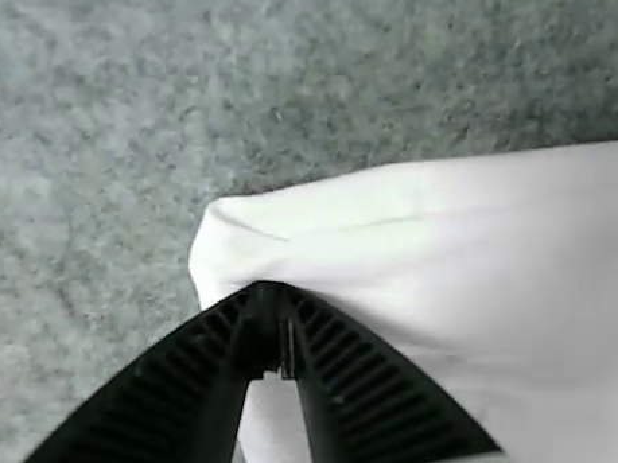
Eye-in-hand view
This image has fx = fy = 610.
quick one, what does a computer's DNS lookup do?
It translates a domain name into an IP address so the computer can connect to the right server.
So how far away from us is pixel column 309, row 80 in this picture (cm)? Leave out the unit.
10.0
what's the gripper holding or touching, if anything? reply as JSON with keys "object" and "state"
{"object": "white cloth", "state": "at the fingertips, grasp unclear"}
If I'm looking through this camera, how far away is pixel column 217, row 288 (cm)? Leave out the unit.
11.5
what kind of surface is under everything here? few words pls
Speckled grey surface
How far from the camera would you say the spot at column 492, row 287 is (cm)? Leave out the unit.
11.2
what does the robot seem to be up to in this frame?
It seems to be handling a piece of white fabric, maybe to grasp or fold it.
Based on this photo, what's the distance between pixel column 309, row 80 and the spot at column 492, row 287 (cm)? Leave out the unit.
5.0
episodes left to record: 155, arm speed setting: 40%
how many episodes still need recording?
There are 155 episodes left to record.
